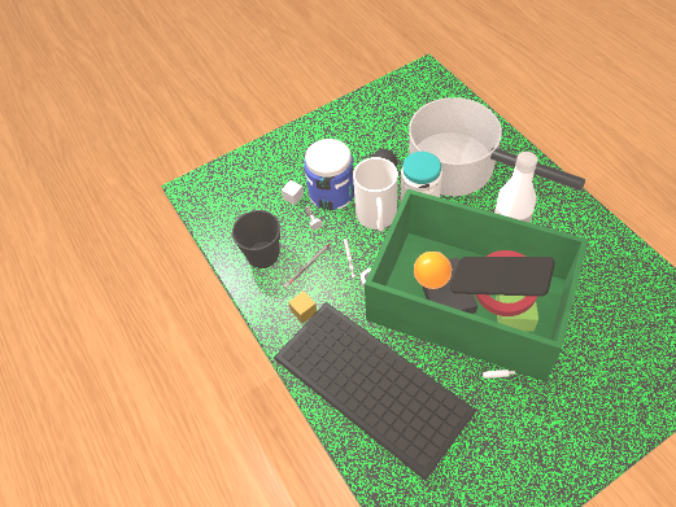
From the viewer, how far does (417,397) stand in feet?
3.335

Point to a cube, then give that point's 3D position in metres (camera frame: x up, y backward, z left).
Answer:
(302,306), at (-0.088, -1.097, 0.058)

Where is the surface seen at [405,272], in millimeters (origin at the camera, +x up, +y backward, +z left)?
(-34, -1155, -119)

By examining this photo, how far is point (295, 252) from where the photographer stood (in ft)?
3.926

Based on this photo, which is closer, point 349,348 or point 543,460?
point 543,460

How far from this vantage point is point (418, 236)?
1195mm

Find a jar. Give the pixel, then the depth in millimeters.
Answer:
(330, 174), 1155 millimeters

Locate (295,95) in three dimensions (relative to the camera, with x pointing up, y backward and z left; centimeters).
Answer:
(65.8, -270.4, 17.7)

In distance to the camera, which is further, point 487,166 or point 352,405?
point 487,166

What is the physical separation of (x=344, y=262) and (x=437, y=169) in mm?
233

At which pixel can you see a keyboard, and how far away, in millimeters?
(376, 389), 1027 millimeters

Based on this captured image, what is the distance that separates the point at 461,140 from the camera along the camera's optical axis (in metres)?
1.314

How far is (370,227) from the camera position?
1.212 meters

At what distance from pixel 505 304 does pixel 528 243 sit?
0.396ft

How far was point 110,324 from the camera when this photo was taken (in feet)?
7.111

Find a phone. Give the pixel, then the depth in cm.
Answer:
[504,275], 101.5 cm

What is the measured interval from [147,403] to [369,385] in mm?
1188

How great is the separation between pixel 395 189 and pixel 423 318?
0.246 meters

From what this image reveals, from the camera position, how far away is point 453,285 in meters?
1.044

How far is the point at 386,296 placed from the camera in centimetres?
101.6

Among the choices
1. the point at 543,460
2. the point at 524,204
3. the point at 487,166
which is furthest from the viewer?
the point at 487,166
